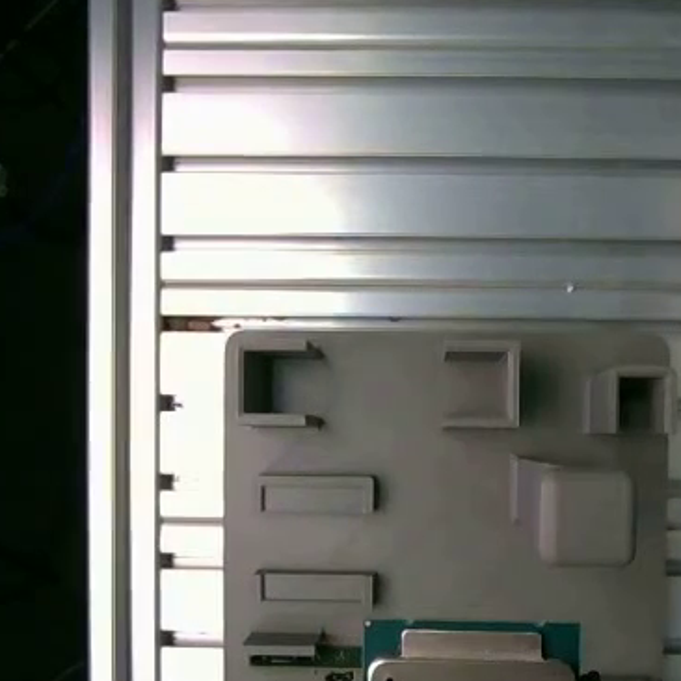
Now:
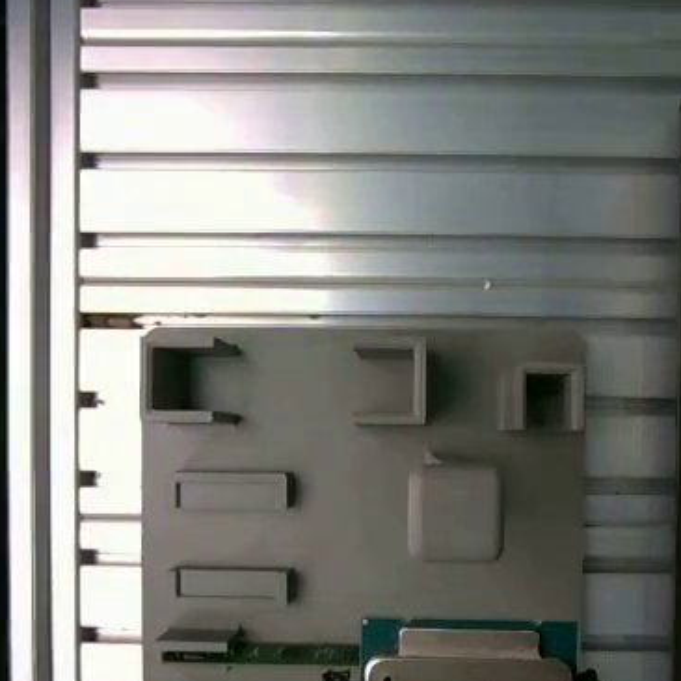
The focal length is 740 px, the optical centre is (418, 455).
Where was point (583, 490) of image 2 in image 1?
[665, 493]
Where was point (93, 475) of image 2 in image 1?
[171, 478]
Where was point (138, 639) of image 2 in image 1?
[219, 642]
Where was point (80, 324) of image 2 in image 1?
[161, 327]
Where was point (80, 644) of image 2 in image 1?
[161, 648]
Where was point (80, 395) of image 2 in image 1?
[161, 398]
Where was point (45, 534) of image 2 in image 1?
[125, 538]
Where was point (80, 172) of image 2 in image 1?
[162, 175]
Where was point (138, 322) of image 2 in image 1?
[217, 325]
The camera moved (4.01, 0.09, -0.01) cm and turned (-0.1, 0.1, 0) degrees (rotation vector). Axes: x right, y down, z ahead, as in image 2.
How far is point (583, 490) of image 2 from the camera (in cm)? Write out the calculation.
Same point in image 1: (665, 493)
Lens distortion: small
Corrected for the turn = (665, 493) rotated by (0.1, -0.1, 0) degrees = (664, 492)
Disparity in x = 664 - 583 = 81 px
Pixels from centre = 664 - 418 = 246 px
Depth = (focal length * move right - pixels from centre * move ahead) / disparity = (740 * 4.01 - 246 * (-0.01)) / 81 = (2967.4 - (-2.46)) / 81 = 2969.86 / 81 = 36.7 cm
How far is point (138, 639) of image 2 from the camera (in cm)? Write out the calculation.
Same point in image 1: (219, 642)
Lens distortion: small
Corrected for the turn = (219, 642) rotated by (0.1, -0.1, 0) degrees = (218, 641)
Disparity in x = 218 - 138 = 80 px
Pixels from centre = 218 - 418 = -200 px
Depth = (focal length * move right - pixels from centre * move ahead) / disparity = (740 * 4.01 - (-200) * (-0.01)) / 80 = (2967.4 - 2) / 80 = 2965.4 / 80 = 37.1 cm
